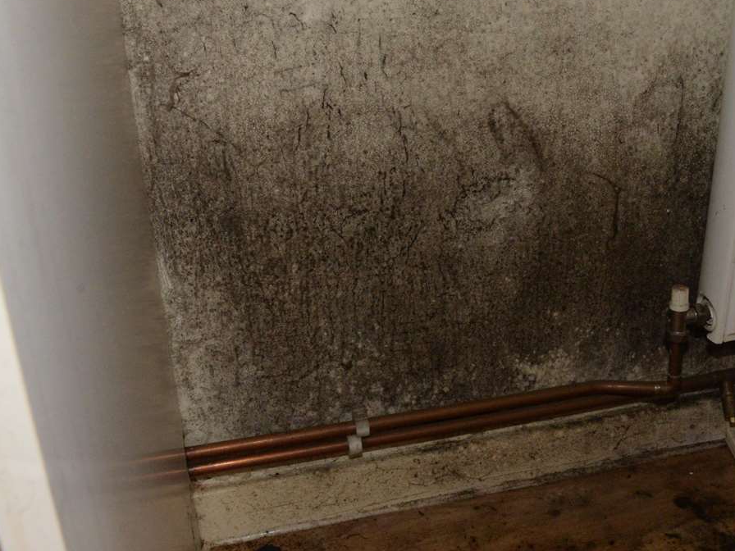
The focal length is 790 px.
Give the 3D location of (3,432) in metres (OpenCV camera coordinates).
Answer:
(-0.17, 0.07, 0.40)

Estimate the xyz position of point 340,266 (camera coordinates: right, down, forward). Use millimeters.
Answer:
(-37, -13, 1133)

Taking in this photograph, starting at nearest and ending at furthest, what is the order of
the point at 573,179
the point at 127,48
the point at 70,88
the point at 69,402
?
the point at 69,402, the point at 70,88, the point at 127,48, the point at 573,179

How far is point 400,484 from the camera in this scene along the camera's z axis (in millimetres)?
1280

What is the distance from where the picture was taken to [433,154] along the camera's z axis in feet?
3.59

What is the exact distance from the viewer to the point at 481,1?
102 cm

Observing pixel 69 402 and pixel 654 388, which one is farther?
pixel 654 388

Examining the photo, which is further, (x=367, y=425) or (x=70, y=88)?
(x=367, y=425)

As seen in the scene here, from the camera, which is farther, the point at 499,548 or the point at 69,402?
the point at 499,548

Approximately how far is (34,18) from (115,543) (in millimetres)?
354

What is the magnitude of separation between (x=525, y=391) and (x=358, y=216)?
0.41 m

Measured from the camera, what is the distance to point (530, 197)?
114 centimetres

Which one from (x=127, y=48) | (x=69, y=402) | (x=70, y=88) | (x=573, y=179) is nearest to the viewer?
(x=69, y=402)

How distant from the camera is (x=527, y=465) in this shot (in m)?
1.31

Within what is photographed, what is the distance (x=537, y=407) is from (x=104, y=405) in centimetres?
82

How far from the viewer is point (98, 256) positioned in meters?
0.63

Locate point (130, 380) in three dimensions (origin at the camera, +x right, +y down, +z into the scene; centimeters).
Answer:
(-21, 9, 73)

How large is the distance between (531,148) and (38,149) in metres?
0.78

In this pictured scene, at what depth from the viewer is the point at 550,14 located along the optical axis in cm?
104

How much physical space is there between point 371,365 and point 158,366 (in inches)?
13.5

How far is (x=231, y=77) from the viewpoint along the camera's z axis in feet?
3.29

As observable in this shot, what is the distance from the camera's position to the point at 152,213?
1052mm

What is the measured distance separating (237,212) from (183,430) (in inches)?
13.4
